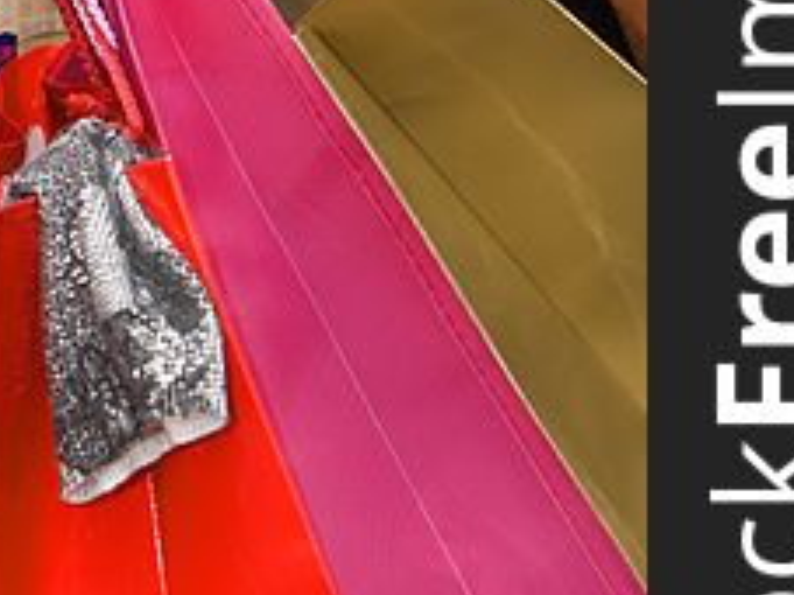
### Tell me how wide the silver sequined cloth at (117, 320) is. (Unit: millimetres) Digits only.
59

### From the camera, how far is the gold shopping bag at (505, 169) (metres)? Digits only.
1.391

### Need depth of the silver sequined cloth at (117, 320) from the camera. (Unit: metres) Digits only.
1.361

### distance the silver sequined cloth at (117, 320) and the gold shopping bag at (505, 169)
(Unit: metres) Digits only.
0.151

